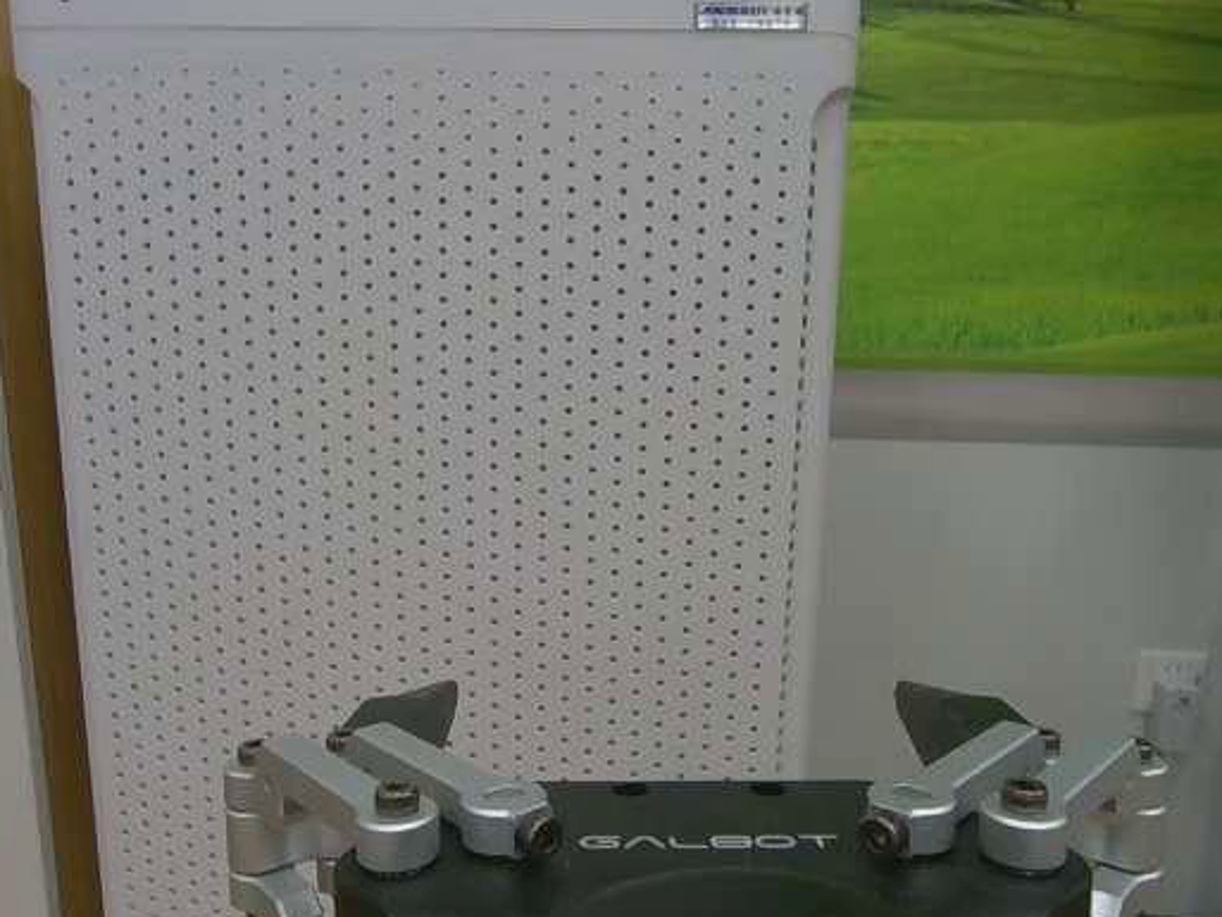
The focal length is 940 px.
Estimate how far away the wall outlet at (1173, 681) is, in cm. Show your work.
Real size ≈ 8.4 cm
Opposite edges: (1136, 679), (1205, 683)
Apparent size = sqrt((1205 - 1136)^2 + (683 - 679)^2) = 69 px
Depth = focal length * real size / apparent size = 940 * 8.4 / 69 = 114.4 cm
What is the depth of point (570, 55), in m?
0.591
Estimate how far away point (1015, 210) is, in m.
1.086
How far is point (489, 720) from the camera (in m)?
0.685
